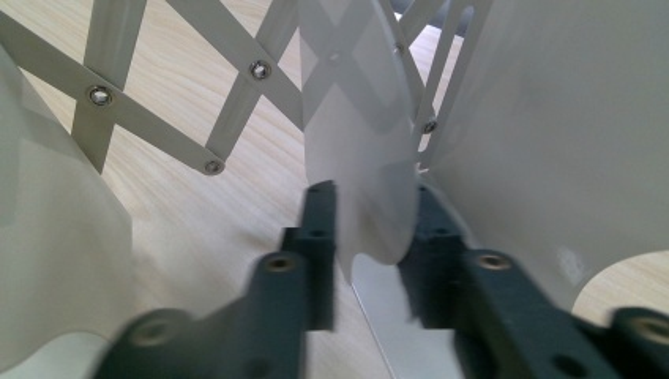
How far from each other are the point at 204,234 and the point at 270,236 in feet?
0.130

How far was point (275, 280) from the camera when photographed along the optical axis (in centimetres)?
6.6

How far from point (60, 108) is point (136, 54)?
0.084 m

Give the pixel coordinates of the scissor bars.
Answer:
[158,119]

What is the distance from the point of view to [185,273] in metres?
0.190

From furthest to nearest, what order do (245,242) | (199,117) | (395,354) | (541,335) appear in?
(199,117) > (245,242) > (395,354) > (541,335)

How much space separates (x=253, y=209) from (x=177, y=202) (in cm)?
4.9

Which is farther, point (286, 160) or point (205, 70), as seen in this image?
point (205, 70)

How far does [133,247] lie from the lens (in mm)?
198

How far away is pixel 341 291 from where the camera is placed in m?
0.188

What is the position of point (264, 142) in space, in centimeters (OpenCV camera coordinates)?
(-5.1, -3.4, 25.4)

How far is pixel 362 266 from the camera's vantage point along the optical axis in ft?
0.649

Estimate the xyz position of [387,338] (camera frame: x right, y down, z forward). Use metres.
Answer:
(0.027, 0.076, 0.174)

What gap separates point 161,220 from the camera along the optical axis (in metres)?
0.210

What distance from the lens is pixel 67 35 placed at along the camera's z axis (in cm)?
33.1

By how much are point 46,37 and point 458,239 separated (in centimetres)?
42.4

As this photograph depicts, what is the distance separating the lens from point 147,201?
218 mm

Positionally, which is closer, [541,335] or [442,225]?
[541,335]
